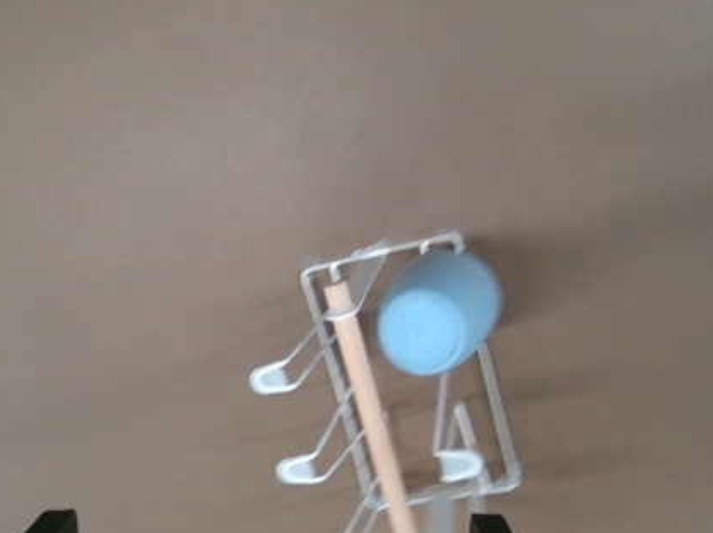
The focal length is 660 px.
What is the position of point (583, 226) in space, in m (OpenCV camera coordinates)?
(0.175, -0.030, 0.525)

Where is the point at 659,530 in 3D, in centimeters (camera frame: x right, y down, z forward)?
(25.9, 22.6, 56.8)

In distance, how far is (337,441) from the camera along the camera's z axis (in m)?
0.599

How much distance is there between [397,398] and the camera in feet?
1.905

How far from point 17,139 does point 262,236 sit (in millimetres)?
243

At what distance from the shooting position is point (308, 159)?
1.797ft

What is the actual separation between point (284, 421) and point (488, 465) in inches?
7.31

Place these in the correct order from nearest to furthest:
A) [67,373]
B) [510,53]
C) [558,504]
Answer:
[510,53] < [558,504] < [67,373]

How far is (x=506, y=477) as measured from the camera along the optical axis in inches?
22.68

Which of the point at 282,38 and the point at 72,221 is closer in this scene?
the point at 282,38

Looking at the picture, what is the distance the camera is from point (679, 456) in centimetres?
55.2

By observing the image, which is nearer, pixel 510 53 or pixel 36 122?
pixel 510 53

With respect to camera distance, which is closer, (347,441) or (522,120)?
(522,120)

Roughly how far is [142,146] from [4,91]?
13.9cm

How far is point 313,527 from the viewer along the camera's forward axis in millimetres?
624

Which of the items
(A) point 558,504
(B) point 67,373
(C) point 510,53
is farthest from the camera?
(B) point 67,373

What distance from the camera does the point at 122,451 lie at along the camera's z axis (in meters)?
0.640

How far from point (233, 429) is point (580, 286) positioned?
33.3 centimetres

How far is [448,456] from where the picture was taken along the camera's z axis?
0.412m

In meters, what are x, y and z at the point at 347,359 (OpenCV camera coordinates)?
(-0.005, 0.055, 0.391)

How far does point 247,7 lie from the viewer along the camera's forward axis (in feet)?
1.738

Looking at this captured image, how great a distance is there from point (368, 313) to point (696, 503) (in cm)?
31.6

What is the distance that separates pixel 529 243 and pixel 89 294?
1.297ft
